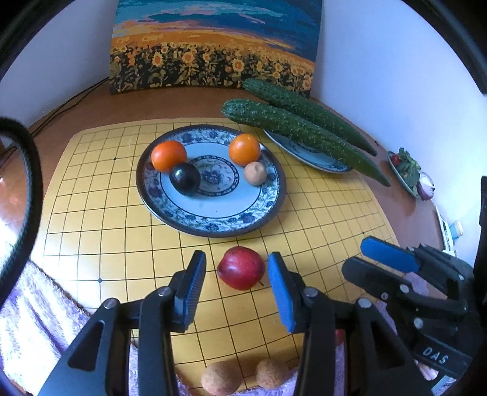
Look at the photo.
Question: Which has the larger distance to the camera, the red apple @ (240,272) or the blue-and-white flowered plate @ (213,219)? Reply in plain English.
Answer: My answer is the blue-and-white flowered plate.

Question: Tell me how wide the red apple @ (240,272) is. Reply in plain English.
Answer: About 3.0 centimetres.

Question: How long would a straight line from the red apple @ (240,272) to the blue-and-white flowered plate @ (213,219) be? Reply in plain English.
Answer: 5.7 centimetres

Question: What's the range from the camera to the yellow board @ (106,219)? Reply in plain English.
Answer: About 13.7 centimetres from the camera.

